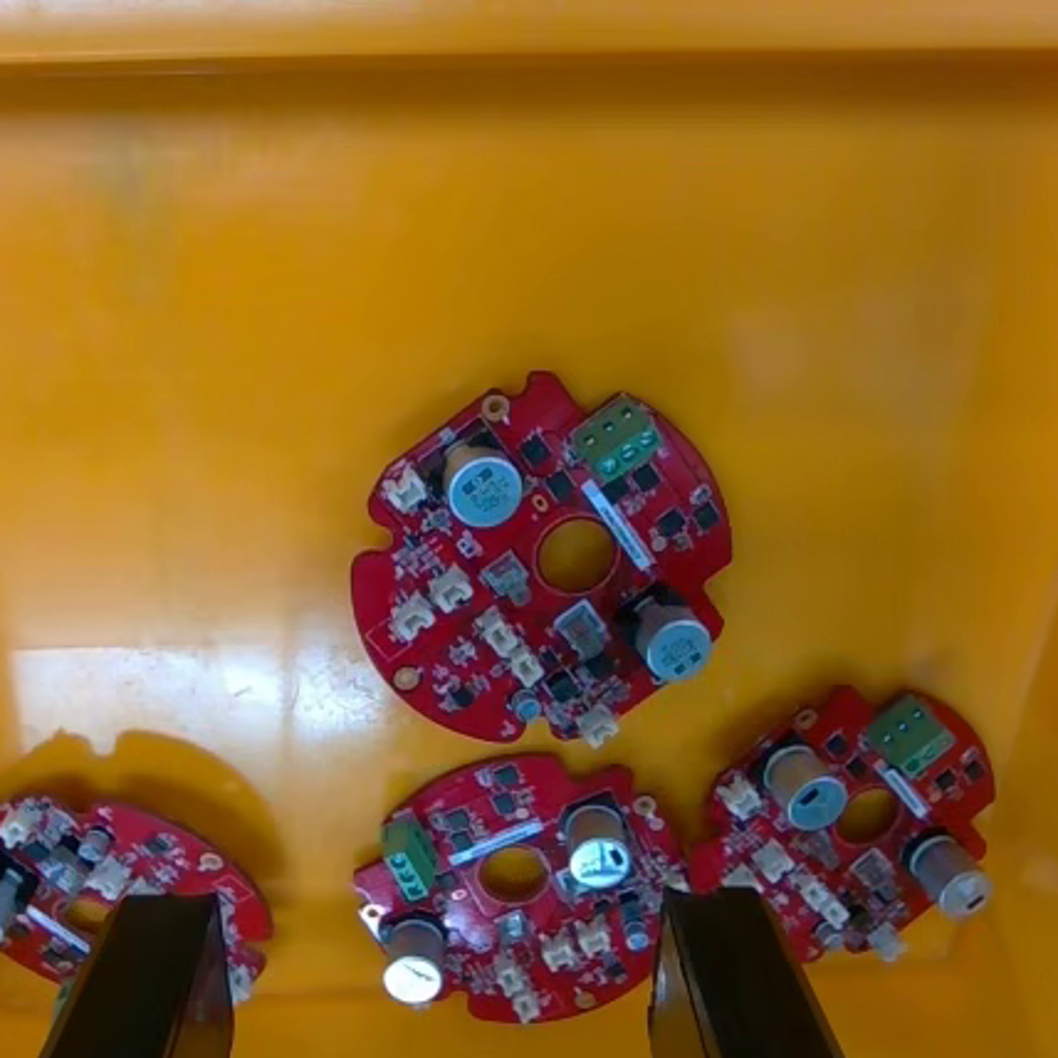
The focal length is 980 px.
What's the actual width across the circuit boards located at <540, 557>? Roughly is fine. 9 cm
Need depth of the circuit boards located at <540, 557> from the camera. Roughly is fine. 23 cm
